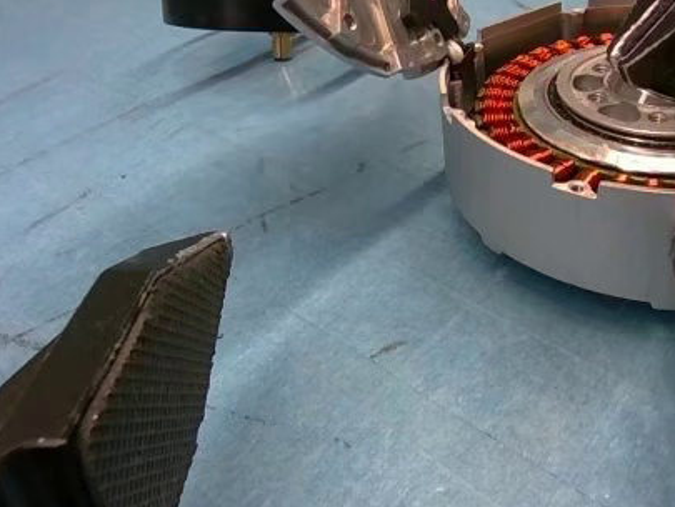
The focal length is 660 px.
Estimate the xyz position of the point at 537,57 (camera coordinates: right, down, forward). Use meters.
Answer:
(0.051, -0.050, 0.162)

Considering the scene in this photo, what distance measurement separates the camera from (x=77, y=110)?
0.766 ft

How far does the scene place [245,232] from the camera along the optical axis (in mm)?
164

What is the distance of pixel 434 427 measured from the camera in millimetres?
113

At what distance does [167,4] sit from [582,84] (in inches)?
5.73

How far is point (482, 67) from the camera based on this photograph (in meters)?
0.159

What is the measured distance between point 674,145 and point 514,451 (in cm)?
6.4

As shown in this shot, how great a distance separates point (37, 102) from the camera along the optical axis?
0.243 meters

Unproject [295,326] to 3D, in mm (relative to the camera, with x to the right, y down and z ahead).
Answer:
(-8, 15, 137)

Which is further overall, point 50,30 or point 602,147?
point 50,30

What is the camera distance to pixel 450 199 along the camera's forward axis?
16.3 cm

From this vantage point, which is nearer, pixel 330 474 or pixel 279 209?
pixel 330 474

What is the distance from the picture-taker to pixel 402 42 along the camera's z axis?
0.135 meters

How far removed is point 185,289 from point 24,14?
30.2 cm

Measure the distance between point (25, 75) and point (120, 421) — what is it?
0.235 meters

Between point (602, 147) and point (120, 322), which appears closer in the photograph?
point (120, 322)

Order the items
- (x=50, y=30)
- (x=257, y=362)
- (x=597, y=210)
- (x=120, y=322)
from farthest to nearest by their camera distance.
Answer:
1. (x=50, y=30)
2. (x=257, y=362)
3. (x=597, y=210)
4. (x=120, y=322)

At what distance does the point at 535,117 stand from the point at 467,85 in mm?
24

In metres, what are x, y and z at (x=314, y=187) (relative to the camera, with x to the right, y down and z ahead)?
(-0.006, -0.018, 0.175)

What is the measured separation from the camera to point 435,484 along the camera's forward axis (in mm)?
105

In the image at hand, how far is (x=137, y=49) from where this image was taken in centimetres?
27.3

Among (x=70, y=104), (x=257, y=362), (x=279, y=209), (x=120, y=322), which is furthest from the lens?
(x=70, y=104)

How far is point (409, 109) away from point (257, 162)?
1.99 inches
